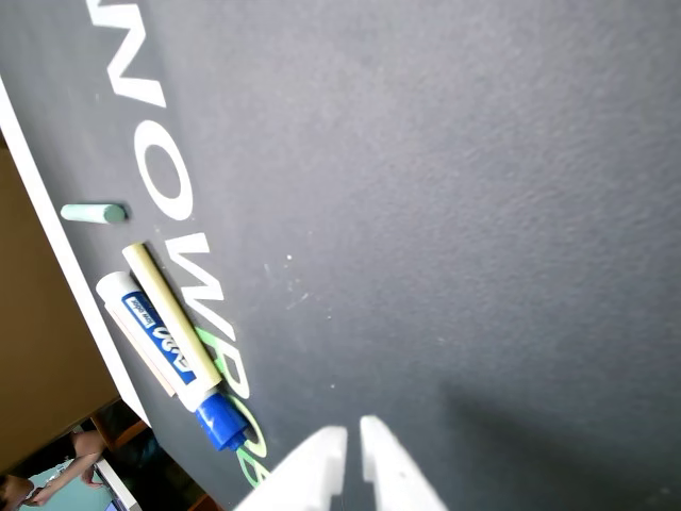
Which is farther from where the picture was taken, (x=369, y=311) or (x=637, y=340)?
(x=369, y=311)

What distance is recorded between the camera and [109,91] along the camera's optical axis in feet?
0.483

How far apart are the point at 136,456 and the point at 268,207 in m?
1.767

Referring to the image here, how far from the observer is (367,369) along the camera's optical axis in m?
0.110

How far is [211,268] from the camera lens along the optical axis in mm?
149

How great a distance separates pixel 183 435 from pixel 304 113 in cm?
29.1

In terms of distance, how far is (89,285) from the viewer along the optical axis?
0.984ft

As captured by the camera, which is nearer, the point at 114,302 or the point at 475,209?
the point at 475,209

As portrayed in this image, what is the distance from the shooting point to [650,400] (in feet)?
0.206

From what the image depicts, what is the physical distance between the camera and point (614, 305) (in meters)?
0.061

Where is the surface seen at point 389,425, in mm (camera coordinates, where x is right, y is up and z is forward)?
(16, -50, 113)

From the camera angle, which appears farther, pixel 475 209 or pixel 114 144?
pixel 114 144

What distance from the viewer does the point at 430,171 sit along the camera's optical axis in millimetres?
73

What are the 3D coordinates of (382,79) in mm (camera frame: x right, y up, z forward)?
(9, 35, 72)

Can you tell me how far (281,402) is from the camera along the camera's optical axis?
0.509 feet

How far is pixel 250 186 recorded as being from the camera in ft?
0.366

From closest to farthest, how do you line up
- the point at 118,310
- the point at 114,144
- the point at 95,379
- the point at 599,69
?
the point at 599,69, the point at 114,144, the point at 118,310, the point at 95,379

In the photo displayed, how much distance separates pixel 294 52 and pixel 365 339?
0.074 metres

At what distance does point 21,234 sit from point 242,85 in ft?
1.468

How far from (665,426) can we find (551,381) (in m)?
0.019

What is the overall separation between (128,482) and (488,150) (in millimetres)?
1899

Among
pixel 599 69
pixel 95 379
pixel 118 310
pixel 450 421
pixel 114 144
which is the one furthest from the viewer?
pixel 95 379

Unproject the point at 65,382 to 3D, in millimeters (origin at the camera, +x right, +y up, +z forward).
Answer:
(-344, -154, 464)
